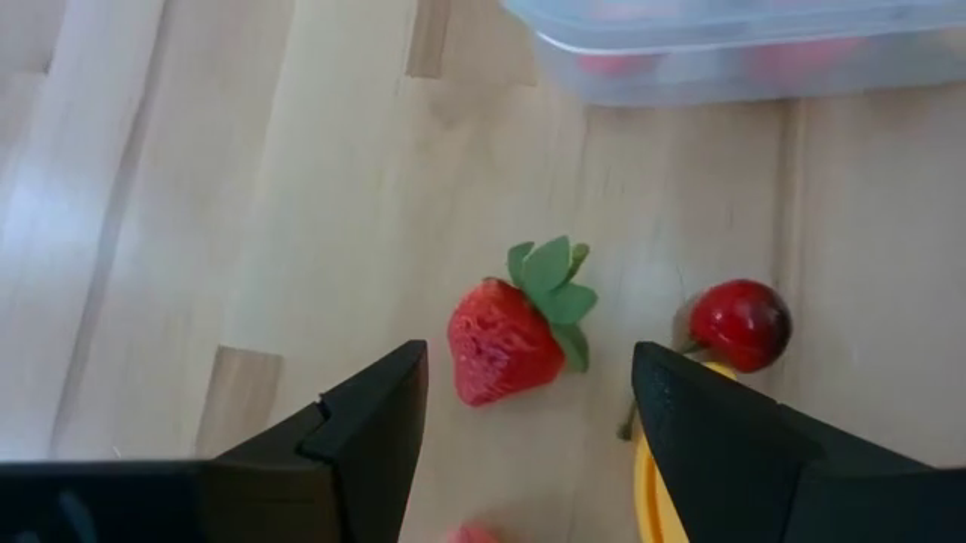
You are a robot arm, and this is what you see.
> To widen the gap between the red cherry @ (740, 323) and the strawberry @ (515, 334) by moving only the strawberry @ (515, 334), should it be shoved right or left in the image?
left
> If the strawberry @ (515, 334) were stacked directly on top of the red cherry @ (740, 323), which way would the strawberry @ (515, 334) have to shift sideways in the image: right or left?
right
